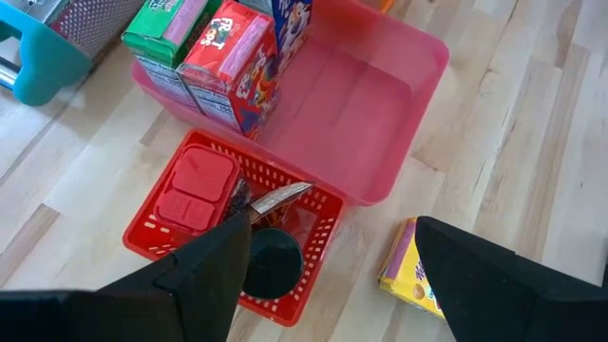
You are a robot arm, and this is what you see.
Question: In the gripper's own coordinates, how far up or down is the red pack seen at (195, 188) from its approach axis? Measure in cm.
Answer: The up/down offset of the red pack seen at (195, 188) from the tool axis, in the gripper frame, is 3.2 centimetres down.

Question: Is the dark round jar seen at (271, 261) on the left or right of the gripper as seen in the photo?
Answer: I'd say left.

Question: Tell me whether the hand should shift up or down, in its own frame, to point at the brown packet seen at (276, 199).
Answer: Move the gripper down.

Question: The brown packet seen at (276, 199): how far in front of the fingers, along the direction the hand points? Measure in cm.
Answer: About 9.6 centimetres, forward only.

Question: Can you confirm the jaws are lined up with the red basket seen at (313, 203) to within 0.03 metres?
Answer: Nope

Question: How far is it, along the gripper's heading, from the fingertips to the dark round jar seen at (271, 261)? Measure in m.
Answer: I'd say 0.062 metres.

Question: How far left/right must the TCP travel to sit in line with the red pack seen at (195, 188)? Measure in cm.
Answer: Probably 9.2 centimetres left.

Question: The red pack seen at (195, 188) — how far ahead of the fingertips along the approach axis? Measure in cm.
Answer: I'd say 11.2 centimetres.

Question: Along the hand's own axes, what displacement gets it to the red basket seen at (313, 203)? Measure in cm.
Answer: It's 0.4 centimetres left, 7.2 centimetres down and 17.0 centimetres forward in the gripper's frame.

